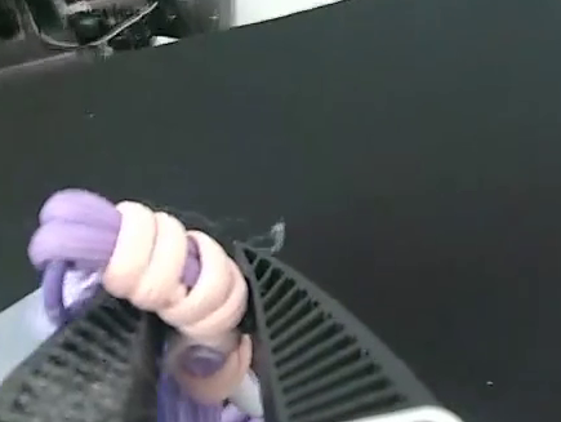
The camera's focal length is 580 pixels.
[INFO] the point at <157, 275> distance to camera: 10 centimetres
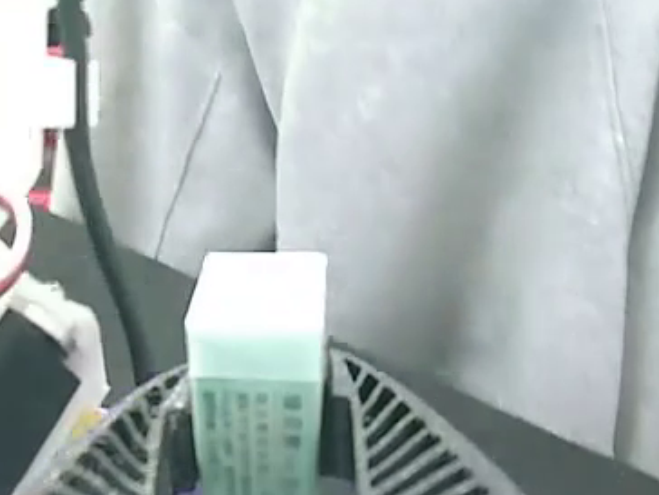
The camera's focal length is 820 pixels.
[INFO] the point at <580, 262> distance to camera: 54 centimetres
